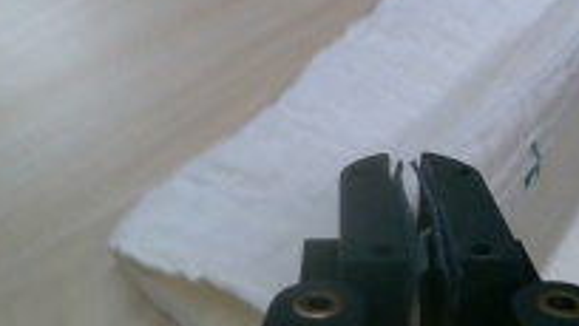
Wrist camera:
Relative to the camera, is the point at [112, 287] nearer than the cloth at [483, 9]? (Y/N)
Y
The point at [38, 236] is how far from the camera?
~0.193 m
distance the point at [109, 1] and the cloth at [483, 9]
~0.161 m
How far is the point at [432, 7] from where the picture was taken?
~0.267 m
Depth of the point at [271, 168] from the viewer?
~0.202 m
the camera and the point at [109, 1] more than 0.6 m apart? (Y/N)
N
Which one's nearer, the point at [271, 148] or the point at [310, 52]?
the point at [271, 148]
